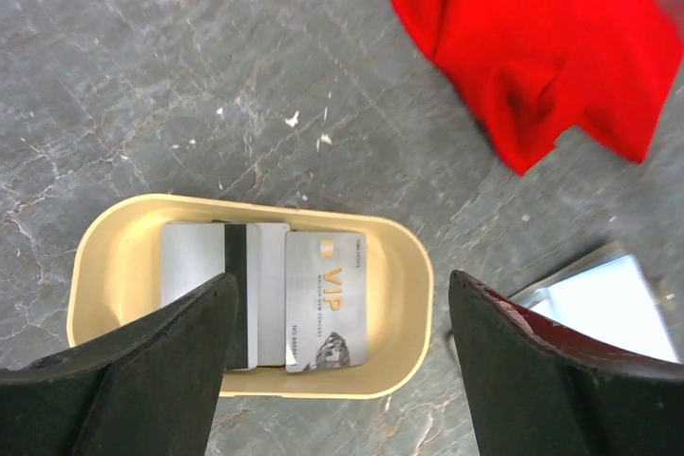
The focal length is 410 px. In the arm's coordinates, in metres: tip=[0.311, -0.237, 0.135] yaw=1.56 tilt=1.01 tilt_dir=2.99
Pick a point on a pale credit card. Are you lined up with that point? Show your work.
Pale credit card: pixel (327, 328)
Going straight down, the gripper lands at: (305, 279)
Gap right in the image ≈ 0.014 m
Gap up in the image ≈ -0.031 m
Image right, in the arm's axes = (cos(yaw), sin(yaw)) = (cos(1.56), sin(1.56)) = (0.011, 1.000)
Image up, in the arm's axes = (-sin(yaw), cos(yaw)) = (-1.000, 0.011)
Move = gap right * image right + gap up * image up = 0.014 * (0.011, 1.000) + (-0.031) * (-1.000, 0.011) = (0.031, 0.014) m
New position = tip + move = (0.311, -0.237) + (0.031, 0.014) = (0.342, -0.223) m
Length of the move = sqrt(0.031^2 + 0.014^2) = 0.034 m
Lined up (within 0.02 m)? 0.034 >= 0.02, so no
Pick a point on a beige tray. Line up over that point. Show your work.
Beige tray: pixel (117, 275)
Going straight down, the gripper lands at: (305, 279)
Gap right in the image ≈ -0.108 m
Gap up in the image ≈ 0.002 m
Image right, in the arm's axes = (cos(yaw), sin(yaw)) = (cos(1.56), sin(1.56)) = (0.011, 1.000)
Image up, in the arm's axes = (-sin(yaw), cos(yaw)) = (-1.000, 0.011)
Move = gap right * image right + gap up * image up = -0.108 * (0.011, 1.000) + 0.002 * (-1.000, 0.011) = (-0.003, -0.108) m
New position = tip + move = (0.311, -0.237) + (-0.003, -0.108) = (0.308, -0.345) m
Length of the move = sqrt((-0.003)^2 + (-0.108)^2) = 0.108 m
Lined up before the move (within 0.02 m)? 0.108 >= 0.02, so no
